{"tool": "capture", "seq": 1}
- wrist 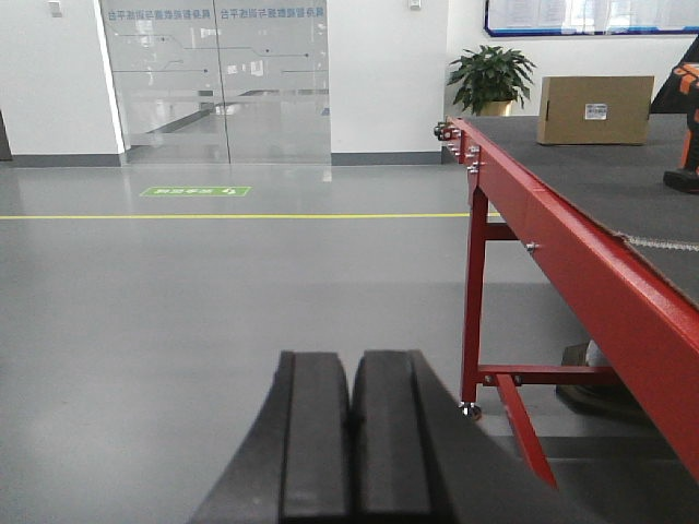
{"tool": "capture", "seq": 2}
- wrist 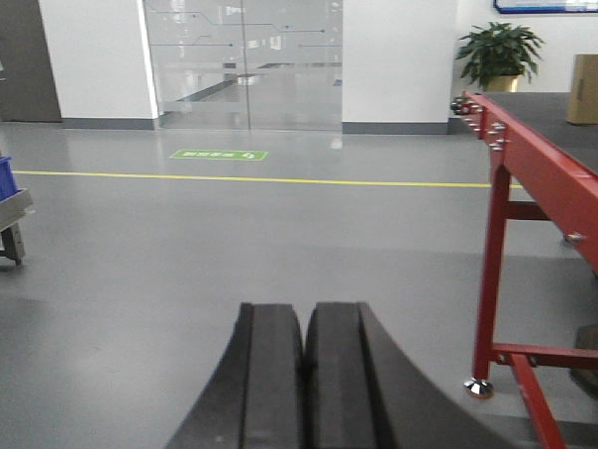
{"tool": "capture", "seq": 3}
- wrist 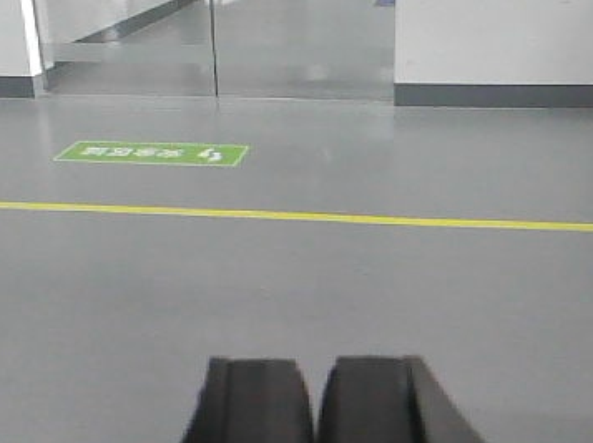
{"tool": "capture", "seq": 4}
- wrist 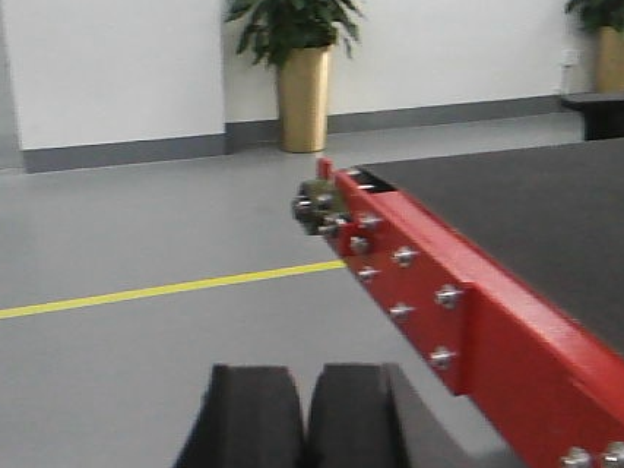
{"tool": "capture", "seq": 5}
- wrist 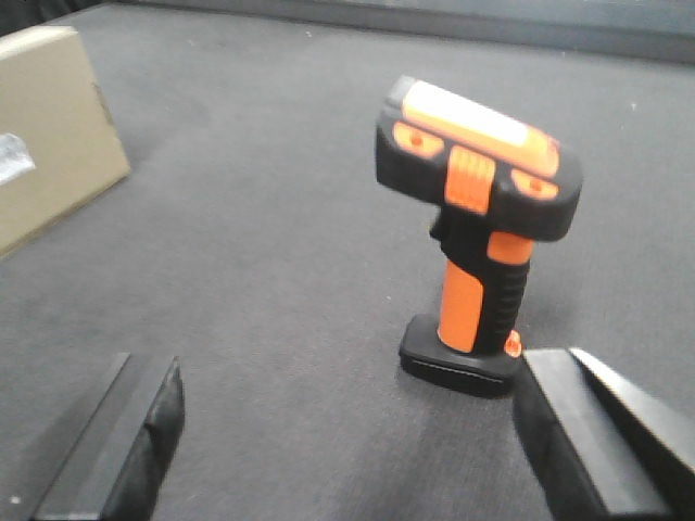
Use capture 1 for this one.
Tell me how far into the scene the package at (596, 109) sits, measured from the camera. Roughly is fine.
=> Maybe 1.1 m.
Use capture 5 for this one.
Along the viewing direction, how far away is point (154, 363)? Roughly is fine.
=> Its depth is about 0.1 m.
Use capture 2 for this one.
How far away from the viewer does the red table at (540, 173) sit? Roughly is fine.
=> Close to 0.9 m.
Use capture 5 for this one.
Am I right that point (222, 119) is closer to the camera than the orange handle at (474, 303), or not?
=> No.
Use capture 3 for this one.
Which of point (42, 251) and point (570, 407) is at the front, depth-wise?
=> The nearer one is point (570, 407).
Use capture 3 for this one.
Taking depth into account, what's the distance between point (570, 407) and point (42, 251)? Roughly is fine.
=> That's roughly 1.5 m.
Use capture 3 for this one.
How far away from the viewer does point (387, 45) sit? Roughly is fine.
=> Depth: 3.8 m.
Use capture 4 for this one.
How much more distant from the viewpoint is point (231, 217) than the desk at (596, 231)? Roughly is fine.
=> I'd say 2.1 m.
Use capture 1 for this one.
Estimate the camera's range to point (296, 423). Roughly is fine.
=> 0.1 m, roughly.
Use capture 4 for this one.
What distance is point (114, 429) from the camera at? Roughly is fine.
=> Point (114, 429) sits about 1.6 m away.
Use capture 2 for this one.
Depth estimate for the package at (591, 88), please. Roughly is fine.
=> It's roughly 1.0 m from the lens.
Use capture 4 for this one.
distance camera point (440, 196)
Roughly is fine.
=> The camera is 0.7 m from point (440, 196).
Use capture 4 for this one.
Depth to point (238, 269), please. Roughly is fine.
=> Looks like 2.4 m.
